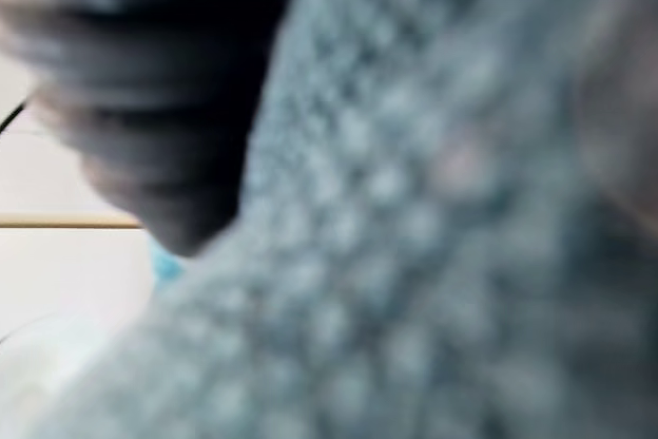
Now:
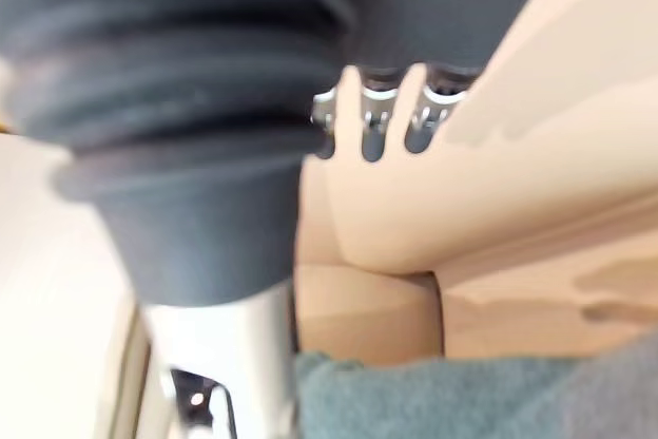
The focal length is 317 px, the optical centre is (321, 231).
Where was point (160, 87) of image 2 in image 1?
moved
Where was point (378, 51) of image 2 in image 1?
moved
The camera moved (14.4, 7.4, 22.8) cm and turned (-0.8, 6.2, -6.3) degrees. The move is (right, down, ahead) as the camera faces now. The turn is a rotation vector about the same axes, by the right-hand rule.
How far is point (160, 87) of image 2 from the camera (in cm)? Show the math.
Match in image 1: it moved, so can't triangulate
Depth by eye ≈ 4.3 cm
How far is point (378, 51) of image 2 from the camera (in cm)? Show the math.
Match in image 1: it moved, so can't triangulate
Depth by eye ≈ 7.4 cm
